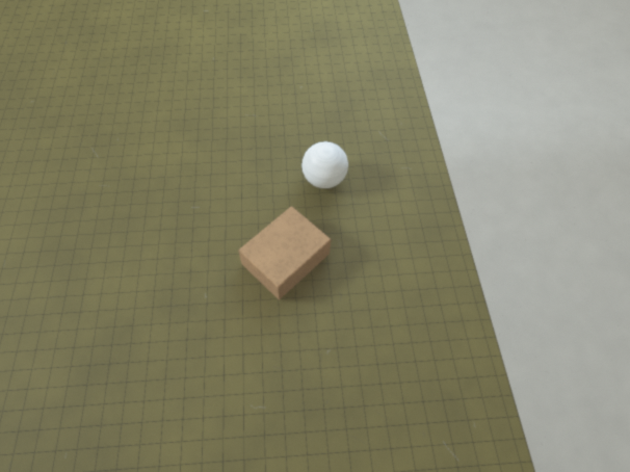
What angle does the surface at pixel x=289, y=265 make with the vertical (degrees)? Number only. 89
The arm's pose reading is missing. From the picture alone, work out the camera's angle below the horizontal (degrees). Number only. 60
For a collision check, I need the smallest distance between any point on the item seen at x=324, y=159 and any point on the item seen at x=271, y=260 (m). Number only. 0.036
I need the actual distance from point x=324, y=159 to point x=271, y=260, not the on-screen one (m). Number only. 0.104
